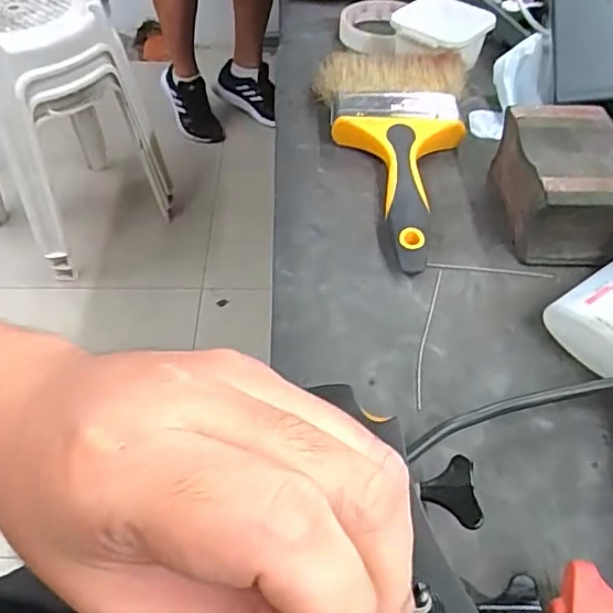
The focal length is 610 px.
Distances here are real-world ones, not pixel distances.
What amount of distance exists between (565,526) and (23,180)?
4.225 feet

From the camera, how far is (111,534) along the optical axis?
5.31 inches

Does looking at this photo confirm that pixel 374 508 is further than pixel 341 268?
No

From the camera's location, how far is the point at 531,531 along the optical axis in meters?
0.274

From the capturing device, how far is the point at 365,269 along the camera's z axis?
0.385m

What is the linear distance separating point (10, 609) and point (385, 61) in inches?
19.61

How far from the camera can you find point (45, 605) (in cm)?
43.1

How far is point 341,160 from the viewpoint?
468 millimetres

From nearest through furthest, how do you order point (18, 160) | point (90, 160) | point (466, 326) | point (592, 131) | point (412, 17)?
point (466, 326) → point (592, 131) → point (412, 17) → point (18, 160) → point (90, 160)

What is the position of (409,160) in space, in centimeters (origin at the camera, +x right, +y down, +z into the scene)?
(7.4, -10.4, 43.7)

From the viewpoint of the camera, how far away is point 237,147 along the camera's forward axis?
5.817 ft

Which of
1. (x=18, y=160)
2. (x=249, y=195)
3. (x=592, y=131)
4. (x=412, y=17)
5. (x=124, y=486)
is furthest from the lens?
(x=249, y=195)

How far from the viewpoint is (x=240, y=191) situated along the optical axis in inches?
70.15

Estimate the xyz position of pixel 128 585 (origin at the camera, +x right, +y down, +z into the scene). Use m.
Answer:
(-0.046, 0.072, 0.158)

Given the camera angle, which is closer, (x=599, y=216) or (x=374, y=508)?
(x=374, y=508)

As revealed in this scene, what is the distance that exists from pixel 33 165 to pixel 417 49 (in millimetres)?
999

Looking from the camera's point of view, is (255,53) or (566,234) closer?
(566,234)

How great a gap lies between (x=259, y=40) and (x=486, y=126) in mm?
1357

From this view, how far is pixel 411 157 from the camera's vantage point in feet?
1.447

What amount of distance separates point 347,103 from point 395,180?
0.091 meters

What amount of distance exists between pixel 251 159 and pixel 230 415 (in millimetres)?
1697

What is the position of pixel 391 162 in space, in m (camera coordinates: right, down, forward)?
(0.061, -0.103, 0.439)

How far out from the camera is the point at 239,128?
6.081 feet
